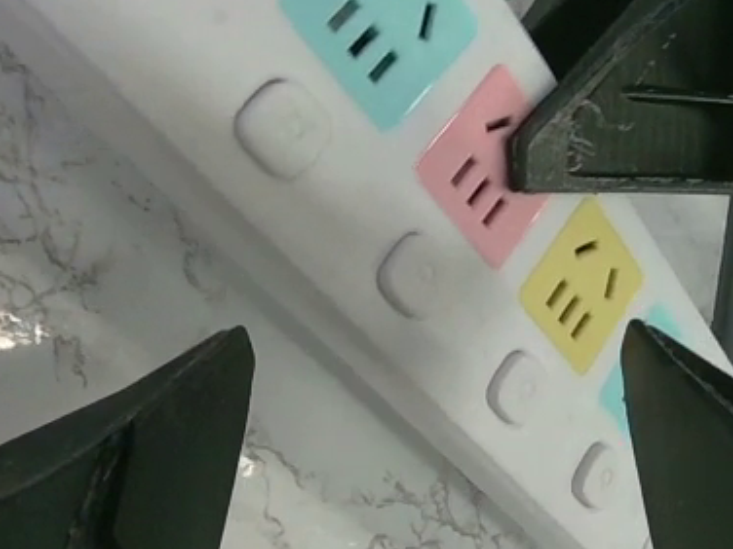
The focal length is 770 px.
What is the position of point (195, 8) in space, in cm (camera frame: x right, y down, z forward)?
(-2.8, -4.4, 12.9)

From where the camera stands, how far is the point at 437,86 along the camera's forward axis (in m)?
0.16

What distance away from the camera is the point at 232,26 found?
0.13 metres

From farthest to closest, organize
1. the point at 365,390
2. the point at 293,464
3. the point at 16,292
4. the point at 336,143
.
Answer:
1. the point at 365,390
2. the point at 293,464
3. the point at 16,292
4. the point at 336,143

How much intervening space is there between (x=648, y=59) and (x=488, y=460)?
0.336 feet

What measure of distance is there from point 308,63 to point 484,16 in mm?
45

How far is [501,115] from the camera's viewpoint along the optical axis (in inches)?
6.58

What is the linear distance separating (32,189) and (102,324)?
0.03m

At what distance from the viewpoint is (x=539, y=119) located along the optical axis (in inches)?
6.45

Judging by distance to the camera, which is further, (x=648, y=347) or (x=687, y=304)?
(x=687, y=304)

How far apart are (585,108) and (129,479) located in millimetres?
123

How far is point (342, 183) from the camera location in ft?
0.49

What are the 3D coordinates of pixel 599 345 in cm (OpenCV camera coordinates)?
(6.0, 1.8, 19.3)

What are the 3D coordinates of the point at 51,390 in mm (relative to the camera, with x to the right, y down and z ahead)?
(-67, 25, 170)

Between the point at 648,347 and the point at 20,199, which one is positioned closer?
the point at 648,347

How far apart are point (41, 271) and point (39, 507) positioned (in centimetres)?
10.4

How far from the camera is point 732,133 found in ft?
0.62

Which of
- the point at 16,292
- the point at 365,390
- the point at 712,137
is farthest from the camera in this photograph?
the point at 365,390

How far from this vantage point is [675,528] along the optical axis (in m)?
0.11

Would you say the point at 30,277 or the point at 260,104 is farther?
the point at 30,277

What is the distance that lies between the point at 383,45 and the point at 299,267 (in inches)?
1.82

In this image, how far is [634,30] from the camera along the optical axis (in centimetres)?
17.0

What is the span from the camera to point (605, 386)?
19.6cm
